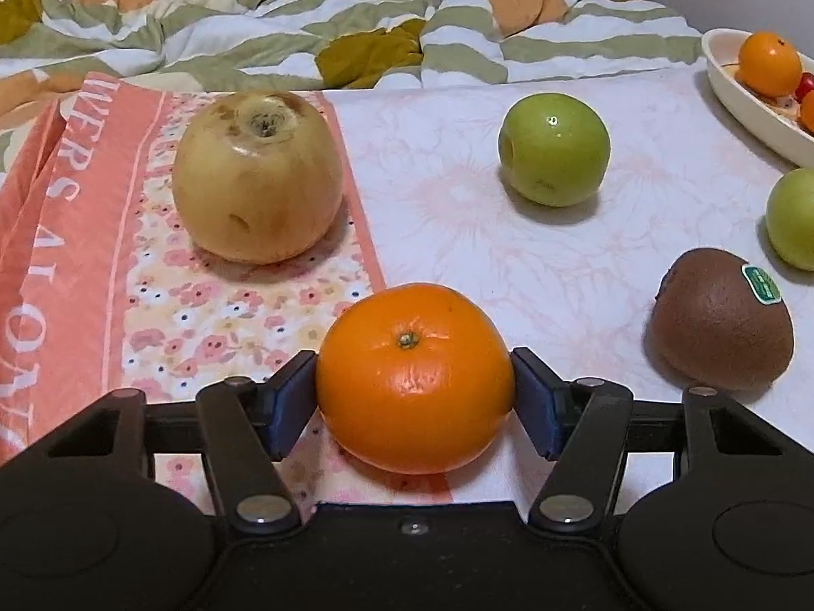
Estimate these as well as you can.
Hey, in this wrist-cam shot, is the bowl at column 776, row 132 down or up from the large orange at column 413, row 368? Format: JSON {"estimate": "up"}
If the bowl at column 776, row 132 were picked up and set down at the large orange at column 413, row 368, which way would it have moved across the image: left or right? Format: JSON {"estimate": "left"}
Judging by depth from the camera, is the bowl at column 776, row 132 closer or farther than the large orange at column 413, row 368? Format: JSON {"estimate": "farther"}
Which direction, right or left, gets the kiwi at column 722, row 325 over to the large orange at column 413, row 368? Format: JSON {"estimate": "left"}
